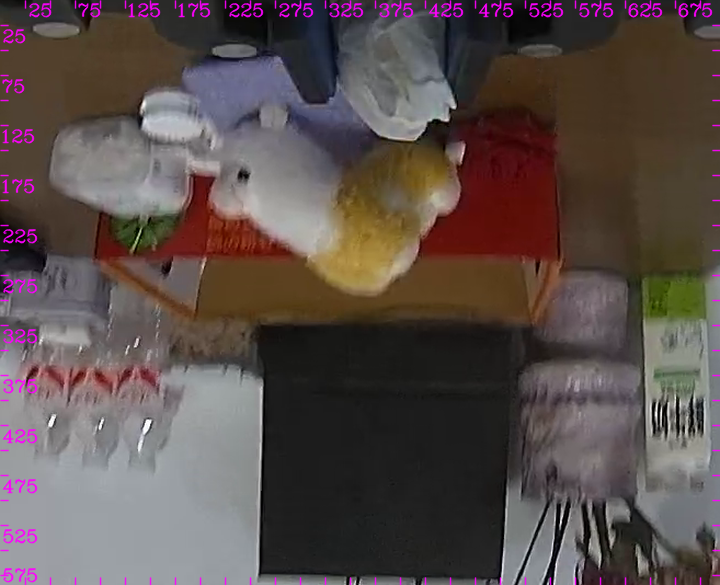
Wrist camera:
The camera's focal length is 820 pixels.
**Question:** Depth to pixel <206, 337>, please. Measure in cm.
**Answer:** 86.1cm.

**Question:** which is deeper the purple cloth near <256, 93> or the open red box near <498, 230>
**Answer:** The open red box.

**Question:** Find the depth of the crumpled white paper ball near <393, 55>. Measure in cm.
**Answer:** 13.1cm.

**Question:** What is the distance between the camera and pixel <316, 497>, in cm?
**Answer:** 81.5cm.

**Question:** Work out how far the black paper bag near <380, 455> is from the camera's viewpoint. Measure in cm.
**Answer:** 82.4cm.

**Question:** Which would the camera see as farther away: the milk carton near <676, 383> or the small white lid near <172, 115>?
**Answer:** The milk carton.

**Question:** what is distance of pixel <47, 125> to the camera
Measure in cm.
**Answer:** 50.7cm.

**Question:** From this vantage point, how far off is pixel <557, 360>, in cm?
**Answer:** 82.5cm.

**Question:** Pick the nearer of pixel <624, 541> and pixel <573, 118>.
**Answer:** Pixel <573, 118>.

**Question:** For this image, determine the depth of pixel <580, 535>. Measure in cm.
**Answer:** 77.7cm.

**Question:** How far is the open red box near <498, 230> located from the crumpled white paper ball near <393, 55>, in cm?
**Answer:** 41.6cm.

